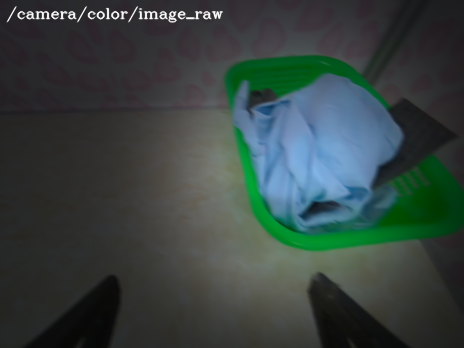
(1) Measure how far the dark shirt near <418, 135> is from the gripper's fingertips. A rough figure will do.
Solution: 35 centimetres
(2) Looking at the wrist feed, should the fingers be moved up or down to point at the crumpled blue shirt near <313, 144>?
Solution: up
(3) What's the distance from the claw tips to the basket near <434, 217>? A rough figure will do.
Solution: 31 centimetres
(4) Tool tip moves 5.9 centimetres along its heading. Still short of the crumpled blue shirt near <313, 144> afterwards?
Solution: yes
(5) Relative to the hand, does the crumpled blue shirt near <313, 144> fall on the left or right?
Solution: right
